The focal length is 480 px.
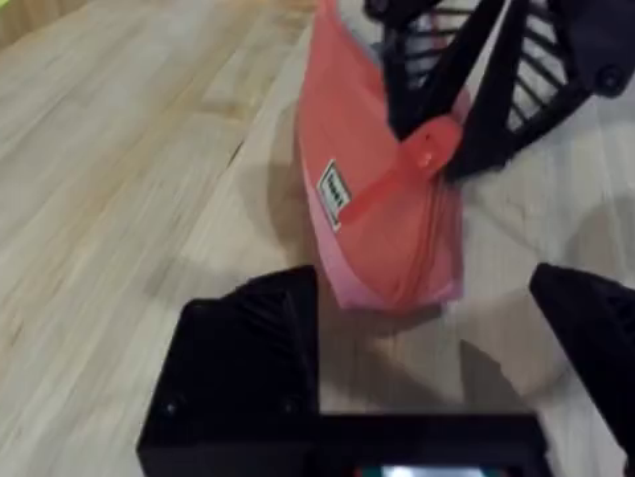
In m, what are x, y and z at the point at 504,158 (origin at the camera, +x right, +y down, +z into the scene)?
(0.068, -0.029, 0.176)

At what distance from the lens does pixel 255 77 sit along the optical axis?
0.404 m

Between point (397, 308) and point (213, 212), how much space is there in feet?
0.454

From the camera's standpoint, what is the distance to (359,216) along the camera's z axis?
22.8 cm

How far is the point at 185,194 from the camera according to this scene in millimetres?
316

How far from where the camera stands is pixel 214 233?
29.9cm

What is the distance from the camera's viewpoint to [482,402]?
0.253 meters

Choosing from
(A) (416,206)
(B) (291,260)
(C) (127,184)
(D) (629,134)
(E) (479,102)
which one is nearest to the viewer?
(E) (479,102)

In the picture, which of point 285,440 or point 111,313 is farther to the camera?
point 111,313

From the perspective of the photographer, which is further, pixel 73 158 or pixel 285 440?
pixel 73 158

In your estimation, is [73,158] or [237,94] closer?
[73,158]

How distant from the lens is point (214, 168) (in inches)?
13.11

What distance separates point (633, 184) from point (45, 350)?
1.393 feet

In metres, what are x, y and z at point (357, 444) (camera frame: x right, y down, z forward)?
(0.009, 0.045, 0.105)

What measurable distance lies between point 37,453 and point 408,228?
0.632ft

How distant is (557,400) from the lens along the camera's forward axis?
0.851 feet

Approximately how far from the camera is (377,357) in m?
0.262

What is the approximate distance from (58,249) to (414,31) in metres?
0.227

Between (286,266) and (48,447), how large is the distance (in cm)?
14.8

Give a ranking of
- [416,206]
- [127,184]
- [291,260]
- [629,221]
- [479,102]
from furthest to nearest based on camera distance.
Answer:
[629,221]
[127,184]
[291,260]
[416,206]
[479,102]

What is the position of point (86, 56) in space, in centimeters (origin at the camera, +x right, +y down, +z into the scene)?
(-18.7, -14.7, 39.1)

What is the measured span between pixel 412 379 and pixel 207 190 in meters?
0.176

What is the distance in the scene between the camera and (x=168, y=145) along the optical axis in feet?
1.121
